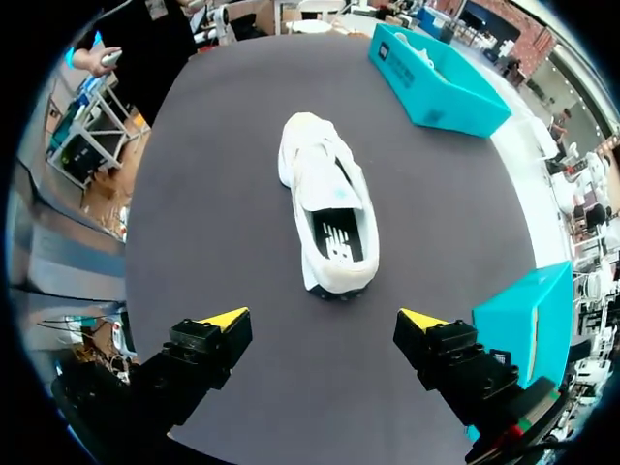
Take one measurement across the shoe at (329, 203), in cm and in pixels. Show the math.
Physical span ≈ 9.0 cm
Opposite edges: (293, 212), (368, 195)
Apparent span = √((368 − 293)² + (212 − 195)²) = 77 px
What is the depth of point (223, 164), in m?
0.317
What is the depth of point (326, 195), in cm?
21.2
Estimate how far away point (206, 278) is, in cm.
26.9
